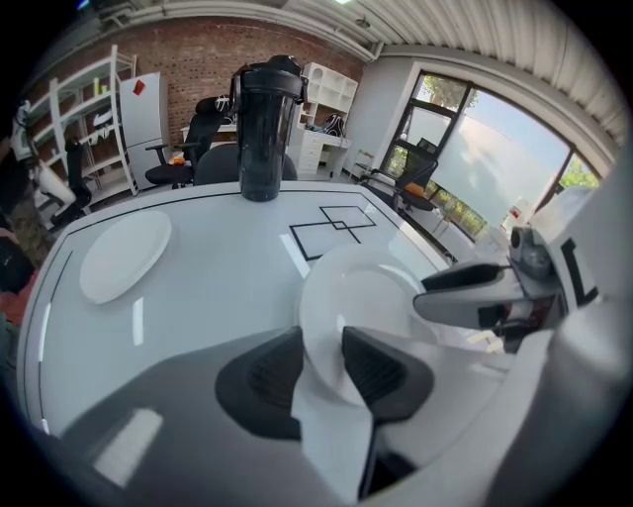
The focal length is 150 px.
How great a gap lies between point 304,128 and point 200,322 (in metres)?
2.959

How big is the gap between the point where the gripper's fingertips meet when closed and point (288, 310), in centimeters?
4.4

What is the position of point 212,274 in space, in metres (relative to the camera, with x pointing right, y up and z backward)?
(-0.111, -0.023, -0.132)

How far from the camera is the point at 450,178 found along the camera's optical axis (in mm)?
1744

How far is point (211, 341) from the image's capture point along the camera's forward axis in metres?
0.094

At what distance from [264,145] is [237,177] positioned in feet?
1.533

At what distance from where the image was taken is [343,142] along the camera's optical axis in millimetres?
2355

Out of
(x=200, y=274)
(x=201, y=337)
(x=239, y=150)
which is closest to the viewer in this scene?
(x=201, y=337)

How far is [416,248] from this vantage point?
0.266m

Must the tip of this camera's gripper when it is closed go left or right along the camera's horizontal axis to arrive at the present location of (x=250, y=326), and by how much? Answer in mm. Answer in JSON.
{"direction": "left", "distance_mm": 68}

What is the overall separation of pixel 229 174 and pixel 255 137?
0.474m

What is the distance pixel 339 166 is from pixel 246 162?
122.92 inches

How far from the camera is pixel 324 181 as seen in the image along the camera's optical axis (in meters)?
2.484

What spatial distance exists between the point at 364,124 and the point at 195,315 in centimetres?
344.1

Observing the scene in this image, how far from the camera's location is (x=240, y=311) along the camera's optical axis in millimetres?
119

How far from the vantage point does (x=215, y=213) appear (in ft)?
0.627

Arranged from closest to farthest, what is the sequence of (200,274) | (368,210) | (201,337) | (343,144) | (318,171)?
(201,337) → (200,274) → (368,210) → (343,144) → (318,171)

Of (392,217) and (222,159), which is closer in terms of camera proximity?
(392,217)

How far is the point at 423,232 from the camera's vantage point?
212.9 cm

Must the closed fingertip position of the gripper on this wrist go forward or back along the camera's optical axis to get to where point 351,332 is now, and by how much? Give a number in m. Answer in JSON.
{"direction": "back", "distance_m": 0.021}

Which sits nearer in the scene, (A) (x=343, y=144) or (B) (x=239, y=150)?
(B) (x=239, y=150)

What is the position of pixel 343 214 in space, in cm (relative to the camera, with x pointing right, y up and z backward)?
(4.2, 7.2, -27.2)

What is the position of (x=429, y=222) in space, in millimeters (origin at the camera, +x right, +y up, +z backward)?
(1687, 473, -1999)

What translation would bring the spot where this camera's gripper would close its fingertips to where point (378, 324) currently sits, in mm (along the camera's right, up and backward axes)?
(46, -14, -17)

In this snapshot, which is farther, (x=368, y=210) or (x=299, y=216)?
(x=368, y=210)

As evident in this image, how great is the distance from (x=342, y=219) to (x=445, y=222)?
243.1cm

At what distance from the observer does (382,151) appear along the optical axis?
234.6 centimetres
